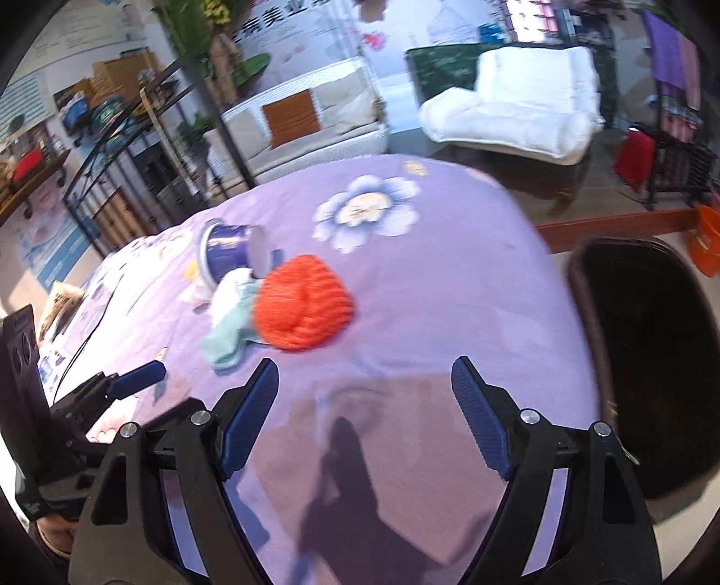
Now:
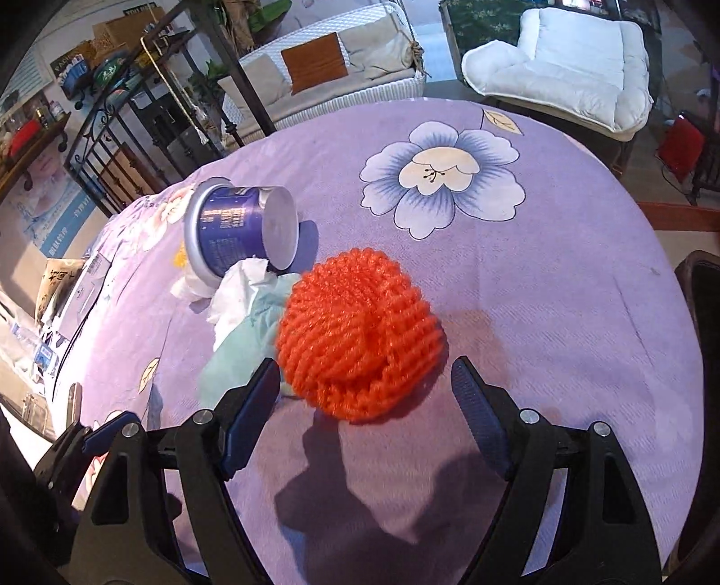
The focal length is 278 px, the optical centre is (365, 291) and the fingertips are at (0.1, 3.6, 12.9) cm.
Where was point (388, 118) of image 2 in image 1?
[335, 175]
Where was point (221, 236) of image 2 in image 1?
[221, 254]
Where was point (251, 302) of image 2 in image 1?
[239, 295]
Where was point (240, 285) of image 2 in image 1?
[232, 284]
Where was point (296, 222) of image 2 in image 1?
[271, 250]
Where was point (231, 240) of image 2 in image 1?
[227, 257]
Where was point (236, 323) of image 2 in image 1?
[229, 309]
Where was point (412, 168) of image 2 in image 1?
[346, 210]
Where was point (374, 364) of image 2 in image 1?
[305, 317]
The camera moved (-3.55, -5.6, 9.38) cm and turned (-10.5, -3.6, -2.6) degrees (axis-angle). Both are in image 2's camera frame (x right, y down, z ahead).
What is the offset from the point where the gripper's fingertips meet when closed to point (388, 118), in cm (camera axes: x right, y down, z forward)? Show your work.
Match in image 1: (335, 175)
Lens distortion: too large to triangulate
Depth by eye: about 26.7 cm
Right of the camera: about 2.6 cm
Down from the camera: about -19.4 cm
Offset = (right, down, depth) - fingertips = (2.6, -19.4, 26.7) - (0.1, 3.6, 12.9) = (2.5, -23.0, 13.8) cm
Between the fingers? no
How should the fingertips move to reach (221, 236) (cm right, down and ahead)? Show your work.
Match in image 1: (221, 254)
Lens distortion: noticeable, but triangulation still works here
With the camera's turn undone = (221, 254) rotated by (10.5, 3.6, 2.6) degrees = (240, 196)
Disparity in y = 196 - 236 = -40 px
Pixels from centre = 196 - 291 = -95 px
Depth = (focal length * move down - pixels from centre * move ahead) / disparity = (278 * (-5.6) - (-95) * 9.38) / (-40) = (-1556.8 - (-891.1)) / (-40) = -665.7 / (-40) = 16.6 cm
Right of the camera: about -9.6 cm
Down from the camera: about -3.7 cm
Offset = (right, down, depth) - fingertips = (-9.6, -3.7, 16.6) - (0.1, 3.6, 12.9) = (-9.7, -7.3, 3.7) cm
Between the fingers? no
